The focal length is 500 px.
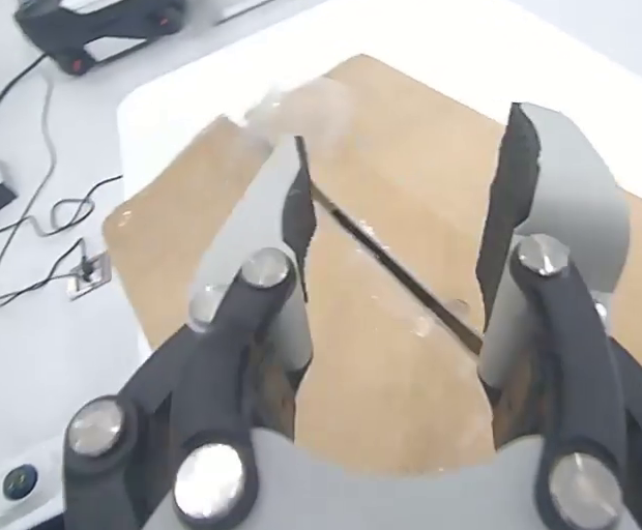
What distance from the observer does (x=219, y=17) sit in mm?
2103

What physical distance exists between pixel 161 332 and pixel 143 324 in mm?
16

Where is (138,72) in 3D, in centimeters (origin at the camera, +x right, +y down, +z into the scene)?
(-76.0, -77.8, 203.9)

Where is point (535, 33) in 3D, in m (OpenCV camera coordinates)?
(0.268, -0.290, 0.556)

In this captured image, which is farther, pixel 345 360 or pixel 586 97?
pixel 586 97

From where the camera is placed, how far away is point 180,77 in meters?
0.777

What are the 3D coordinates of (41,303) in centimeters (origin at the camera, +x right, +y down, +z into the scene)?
(-73.4, 9.1, 148.3)

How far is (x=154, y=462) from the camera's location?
3.11 inches

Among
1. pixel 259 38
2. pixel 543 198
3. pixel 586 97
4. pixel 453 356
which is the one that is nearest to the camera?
pixel 543 198

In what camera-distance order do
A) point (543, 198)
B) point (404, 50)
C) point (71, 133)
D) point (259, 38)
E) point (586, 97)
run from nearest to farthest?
1. point (543, 198)
2. point (586, 97)
3. point (404, 50)
4. point (259, 38)
5. point (71, 133)

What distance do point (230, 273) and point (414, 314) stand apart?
160mm

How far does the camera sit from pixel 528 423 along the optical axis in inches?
2.91

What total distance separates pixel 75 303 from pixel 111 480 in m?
1.506

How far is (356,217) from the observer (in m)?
0.283

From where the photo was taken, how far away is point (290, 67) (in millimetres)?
691

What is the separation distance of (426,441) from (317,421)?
0.047 m

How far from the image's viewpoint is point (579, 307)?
76 millimetres

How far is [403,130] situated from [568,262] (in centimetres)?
25.5

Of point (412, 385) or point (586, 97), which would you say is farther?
point (586, 97)

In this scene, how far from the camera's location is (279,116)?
0.365 metres

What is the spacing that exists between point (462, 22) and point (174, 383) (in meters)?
0.672

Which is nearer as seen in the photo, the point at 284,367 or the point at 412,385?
the point at 284,367

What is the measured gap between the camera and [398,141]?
31.5 cm
